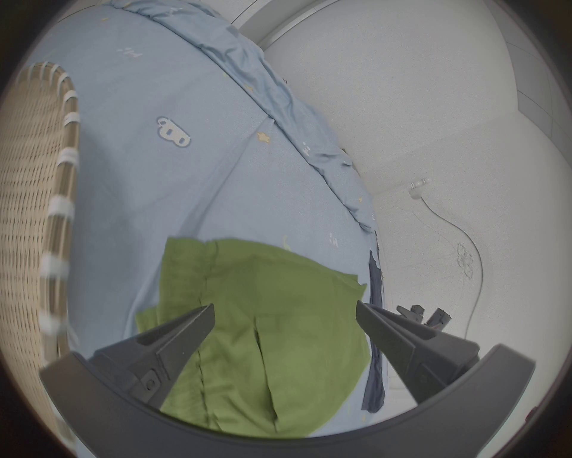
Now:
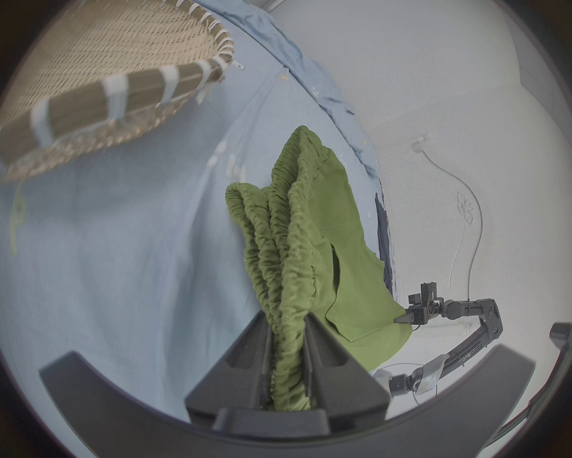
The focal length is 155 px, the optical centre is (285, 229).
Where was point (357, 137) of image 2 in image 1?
[352, 195]
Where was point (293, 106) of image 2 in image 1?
[266, 187]
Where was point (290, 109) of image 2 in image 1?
[258, 198]
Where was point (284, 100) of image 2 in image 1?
[252, 183]
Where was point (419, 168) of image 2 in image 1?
[417, 217]
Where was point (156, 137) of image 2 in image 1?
moved
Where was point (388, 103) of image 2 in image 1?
[386, 145]
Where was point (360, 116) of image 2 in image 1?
[356, 158]
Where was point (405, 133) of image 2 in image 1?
[403, 177]
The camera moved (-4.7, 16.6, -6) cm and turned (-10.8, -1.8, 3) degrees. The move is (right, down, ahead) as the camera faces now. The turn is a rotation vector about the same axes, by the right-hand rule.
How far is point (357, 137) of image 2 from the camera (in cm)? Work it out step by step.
Same point in image 1: (352, 195)
Lens distortion: too large to triangulate
Estimated depth: about 62.9 cm
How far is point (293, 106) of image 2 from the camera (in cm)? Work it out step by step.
Same point in image 1: (266, 187)
Lens distortion: too large to triangulate
Estimated depth: about 29.5 cm
